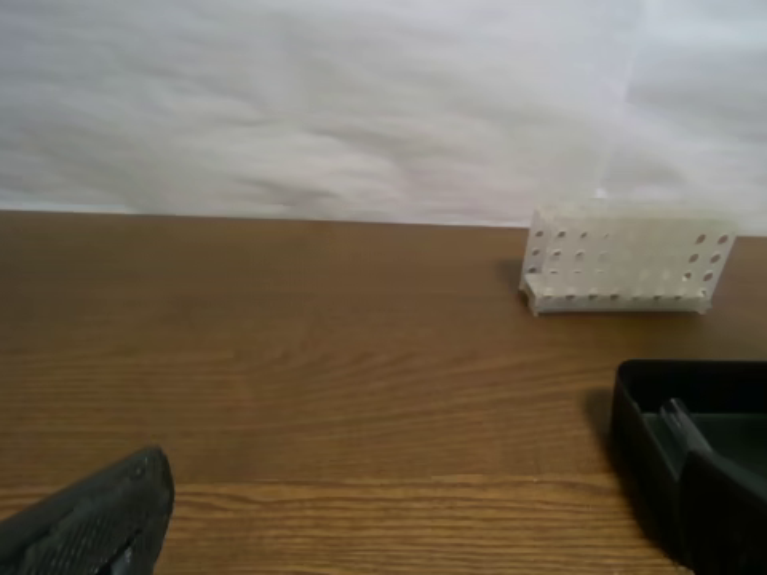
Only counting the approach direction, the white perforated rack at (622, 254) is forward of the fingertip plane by 36.0 cm.
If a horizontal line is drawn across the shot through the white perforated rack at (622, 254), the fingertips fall below it.
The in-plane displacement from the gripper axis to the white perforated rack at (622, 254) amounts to 16.9 cm to the right and 10.2 cm down.
